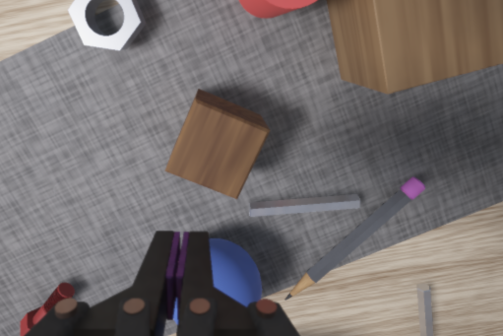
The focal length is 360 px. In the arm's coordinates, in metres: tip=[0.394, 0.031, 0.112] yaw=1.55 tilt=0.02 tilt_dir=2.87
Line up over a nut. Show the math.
Nut: pixel (88, 13)
Spot straight below the gripper: (193, 176)
Offset right in the picture ≈ -0.058 m
Offset up in the picture ≈ 0.080 m
Picture right, in the arm's axes = (cos(yaw), sin(yaw)) = (cos(1.55), sin(1.55)) = (0.021, 1.000)
Picture up, in the arm's axes = (-sin(yaw), cos(yaw)) = (-1.000, 0.021)
Move = offset right × picture right + offset up × picture up = -0.058 × (0.021, 1.000) + 0.080 × (-1.000, 0.021) = (-0.081, -0.056) m
New position = tip + move = (0.394, 0.031) + (-0.081, -0.056) = (0.313, -0.025) m
Distance to move = √((-0.081)² + (-0.056)²) = 0.098 m
Lined up before moving (within 0.02 m)? 0.098 ≥ 0.02, so no
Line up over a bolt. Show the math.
Bolt: pixel (38, 312)
Spot straight below the gripper: (193, 176)
Offset right in the picture ≈ -0.102 m
Offset up in the picture ≈ -0.106 m
Picture right, in the arm's axes = (cos(yaw), sin(yaw)) = (cos(1.55), sin(1.55)) = (0.021, 1.000)
Picture up, in the arm's axes = (-sin(yaw), cos(yaw)) = (-1.000, 0.021)
Move = offset right × picture right + offset up × picture up = -0.102 × (0.021, 1.000) + (-0.106) × (-1.000, 0.021) = (0.104, -0.104) m
New position = tip + move = (0.394, 0.031) + (0.104, -0.104) = (0.498, -0.073) m
Distance to move = √(0.104² + (-0.104)²) = 0.147 m
Lined up before moving (within 0.02 m)? 0.147 ≥ 0.02, so no
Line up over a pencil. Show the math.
Pencil: pixel (359, 235)
Spot straight below the gripper: (193, 176)
Offset right in the picture ≈ 0.104 m
Offset up in the picture ≈ -0.051 m
Picture right, in the arm's axes = (cos(yaw), sin(yaw)) = (cos(1.55), sin(1.55)) = (0.021, 1.000)
Picture up, in the arm's axes = (-sin(yaw), cos(yaw)) = (-1.000, 0.021)
Move = offset right × picture right + offset up × picture up = 0.104 × (0.021, 1.000) + (-0.051) × (-1.000, 0.021) = (0.053, 0.103) m
New position = tip + move = (0.394, 0.031) + (0.053, 0.103) = (0.447, 0.134) m
Distance to move = √(0.053² + 0.103²) = 0.116 m
Lined up before moving (within 0.02 m)? 0.116 ≥ 0.02, so no
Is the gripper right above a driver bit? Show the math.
Driver bit: pixel (304, 205)
Spot straight below the gripper: (193, 176)
Offset right in the picture ≈ 0.068 m
Offset up in the picture ≈ -0.031 m
Picture right, in the arm's axes = (cos(yaw), sin(yaw)) = (cos(1.55), sin(1.55)) = (0.021, 1.000)
Picture up, in the arm's axes = (-sin(yaw), cos(yaw)) = (-1.000, 0.021)
Move = offset right × picture right + offset up × picture up = 0.068 × (0.021, 1.000) + (-0.031) × (-1.000, 0.021) = (0.032, 0.067) m
New position = tip + move = (0.394, 0.031) + (0.032, 0.067) = (0.426, 0.098) m
Distance to move = √(0.032² + 0.067²) = 0.074 m
Lined up (within 0.02 m)? 0.074 ≥ 0.02, so no
